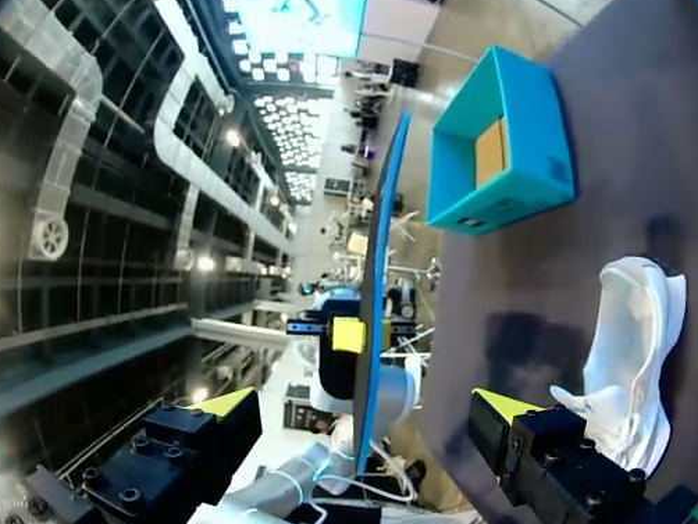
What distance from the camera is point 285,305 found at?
23.826ft

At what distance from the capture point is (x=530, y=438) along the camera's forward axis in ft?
0.18

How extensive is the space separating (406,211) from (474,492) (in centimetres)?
436.3

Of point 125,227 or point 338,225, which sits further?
point 338,225

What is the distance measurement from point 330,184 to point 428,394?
21.830ft

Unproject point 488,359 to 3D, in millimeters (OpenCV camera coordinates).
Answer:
(306, 210, 565)

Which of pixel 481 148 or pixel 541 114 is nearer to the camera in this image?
pixel 541 114

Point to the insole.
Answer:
(380, 280)

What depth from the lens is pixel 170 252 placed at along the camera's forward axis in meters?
5.67

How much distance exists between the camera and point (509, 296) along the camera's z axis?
533mm

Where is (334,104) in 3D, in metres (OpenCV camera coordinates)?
(-0.412, -3.982, 6.656)

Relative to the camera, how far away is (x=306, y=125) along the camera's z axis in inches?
274.48

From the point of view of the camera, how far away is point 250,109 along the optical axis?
22.146 feet

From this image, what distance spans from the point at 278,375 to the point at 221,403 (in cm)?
616.4

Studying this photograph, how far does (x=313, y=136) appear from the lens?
23.223 ft

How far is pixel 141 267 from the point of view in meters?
4.81

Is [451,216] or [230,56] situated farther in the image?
[230,56]

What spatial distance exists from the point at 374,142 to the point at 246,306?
5.28 metres
